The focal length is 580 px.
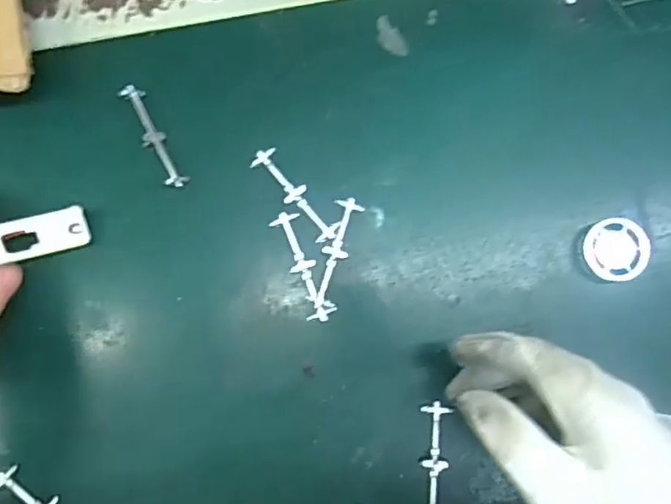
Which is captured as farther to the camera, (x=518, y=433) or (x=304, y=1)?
(x=304, y=1)

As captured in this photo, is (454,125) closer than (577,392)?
No

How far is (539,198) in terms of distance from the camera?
0.385 metres

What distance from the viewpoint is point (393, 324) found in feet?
1.207

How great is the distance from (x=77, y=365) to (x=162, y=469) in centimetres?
8.5

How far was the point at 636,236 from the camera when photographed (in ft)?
1.210

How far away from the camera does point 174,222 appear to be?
0.371m

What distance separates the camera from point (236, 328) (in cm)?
37.1

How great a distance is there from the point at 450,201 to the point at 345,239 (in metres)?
0.075

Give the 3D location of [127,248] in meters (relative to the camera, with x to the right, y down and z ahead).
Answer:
(-0.132, -0.002, 0.370)

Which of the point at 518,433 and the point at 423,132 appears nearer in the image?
the point at 518,433

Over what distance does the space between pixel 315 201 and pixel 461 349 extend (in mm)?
135

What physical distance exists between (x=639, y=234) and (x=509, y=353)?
14.9cm

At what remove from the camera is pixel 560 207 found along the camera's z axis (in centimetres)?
38.5

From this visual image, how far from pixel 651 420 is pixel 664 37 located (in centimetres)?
26.1

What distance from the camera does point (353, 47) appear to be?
1.275 feet

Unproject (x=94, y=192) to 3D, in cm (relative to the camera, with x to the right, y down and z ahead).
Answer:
(-15.2, -3.8, 36.9)

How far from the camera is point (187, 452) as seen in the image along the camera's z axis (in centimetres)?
36.8

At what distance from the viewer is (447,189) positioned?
0.384 metres

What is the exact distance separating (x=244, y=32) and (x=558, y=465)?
31.8cm

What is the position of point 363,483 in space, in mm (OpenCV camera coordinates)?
(17, 142, 360)
